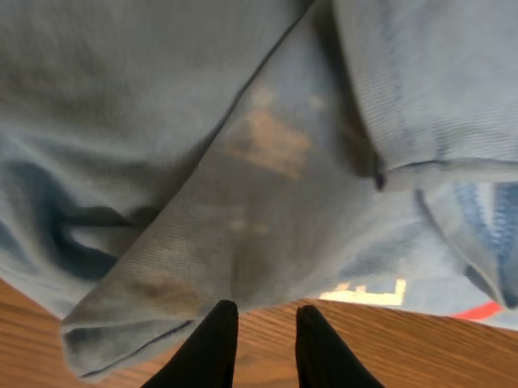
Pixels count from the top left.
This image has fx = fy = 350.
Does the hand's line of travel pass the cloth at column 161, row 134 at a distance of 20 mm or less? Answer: Nope
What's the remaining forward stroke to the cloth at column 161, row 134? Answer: About 1.3 in
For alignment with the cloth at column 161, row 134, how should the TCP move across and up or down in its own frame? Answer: Left: 1.3 in; up: 1.6 in
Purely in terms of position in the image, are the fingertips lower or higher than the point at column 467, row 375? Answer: Higher
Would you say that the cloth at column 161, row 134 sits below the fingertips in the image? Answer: Nope
